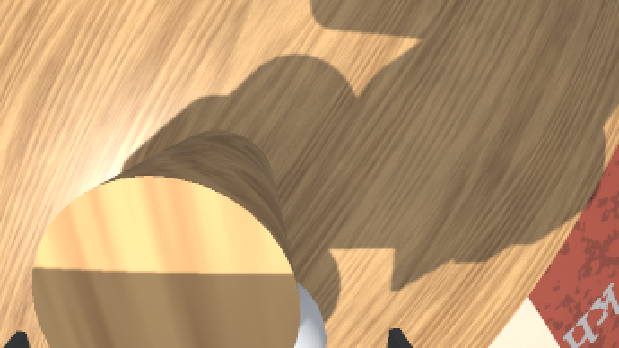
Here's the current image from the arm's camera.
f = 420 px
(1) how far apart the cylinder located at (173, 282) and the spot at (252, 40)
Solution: 95 mm.
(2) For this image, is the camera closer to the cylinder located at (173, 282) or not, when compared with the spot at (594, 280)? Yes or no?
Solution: Yes.
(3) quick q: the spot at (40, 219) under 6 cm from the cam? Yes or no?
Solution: No.
